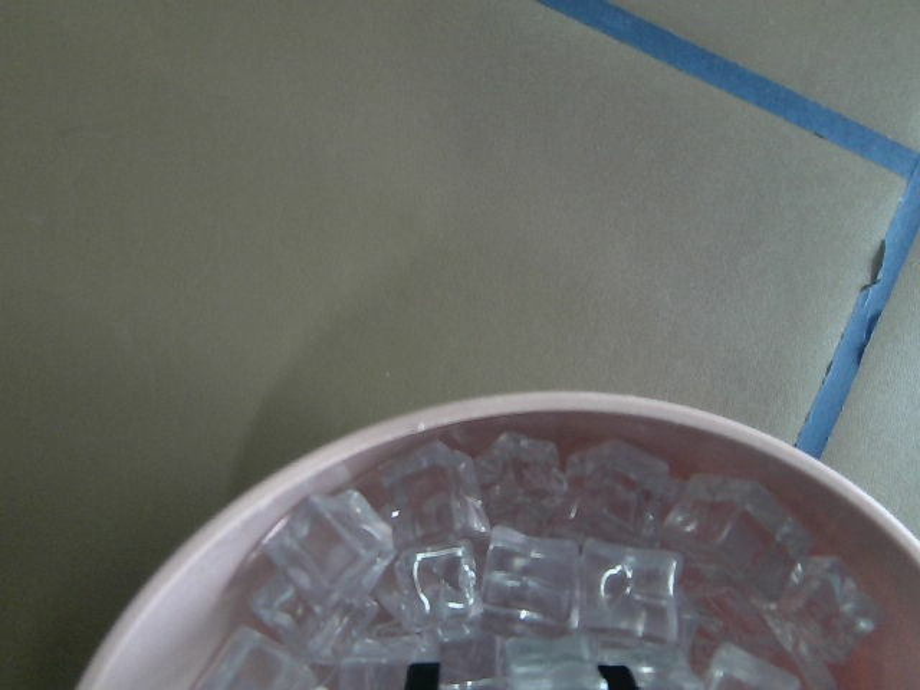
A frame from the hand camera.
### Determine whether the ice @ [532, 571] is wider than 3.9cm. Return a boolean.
False

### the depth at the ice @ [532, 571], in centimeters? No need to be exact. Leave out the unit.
17

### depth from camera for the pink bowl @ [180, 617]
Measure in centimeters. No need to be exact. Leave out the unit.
15

